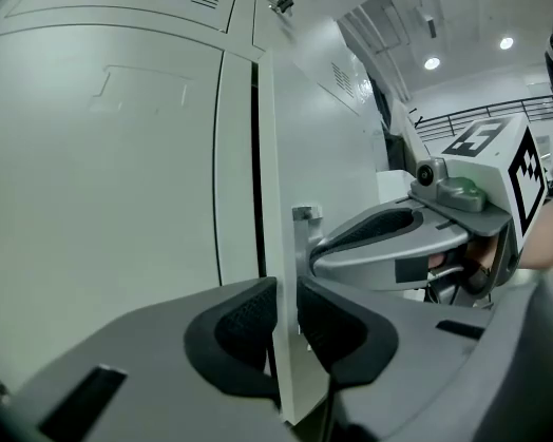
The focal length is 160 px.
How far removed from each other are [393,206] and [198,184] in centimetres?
16.3

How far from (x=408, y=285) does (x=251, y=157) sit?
0.474 feet

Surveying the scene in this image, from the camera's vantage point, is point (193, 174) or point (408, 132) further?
point (408, 132)

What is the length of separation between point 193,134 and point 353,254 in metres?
0.135

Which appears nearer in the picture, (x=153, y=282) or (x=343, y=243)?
(x=153, y=282)

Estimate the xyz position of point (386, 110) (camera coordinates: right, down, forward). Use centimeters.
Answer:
(355.9, -350.9, 372.5)

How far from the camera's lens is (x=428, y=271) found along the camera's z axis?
69 millimetres

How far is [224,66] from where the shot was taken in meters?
0.101

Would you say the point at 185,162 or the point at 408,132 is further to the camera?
the point at 408,132

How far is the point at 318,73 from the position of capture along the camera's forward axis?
181 millimetres

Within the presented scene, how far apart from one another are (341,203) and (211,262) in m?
0.156

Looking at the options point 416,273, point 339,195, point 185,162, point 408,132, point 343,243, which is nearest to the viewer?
point 416,273

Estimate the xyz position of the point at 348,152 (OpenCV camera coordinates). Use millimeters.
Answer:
(105, -98, 203)

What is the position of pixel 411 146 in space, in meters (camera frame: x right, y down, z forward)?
(0.892, -0.476, 0.780)

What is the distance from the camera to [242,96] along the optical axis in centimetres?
11.5

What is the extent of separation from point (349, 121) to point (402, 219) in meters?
0.196

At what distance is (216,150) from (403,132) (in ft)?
4.287

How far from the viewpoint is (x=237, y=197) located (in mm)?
119

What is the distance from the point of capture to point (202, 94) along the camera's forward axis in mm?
95

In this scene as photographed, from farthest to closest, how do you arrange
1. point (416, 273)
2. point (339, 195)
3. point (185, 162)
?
point (339, 195), point (185, 162), point (416, 273)

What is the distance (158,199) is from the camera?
87 mm

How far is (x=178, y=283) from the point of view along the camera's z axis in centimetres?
9.6

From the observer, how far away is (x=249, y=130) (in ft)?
0.410
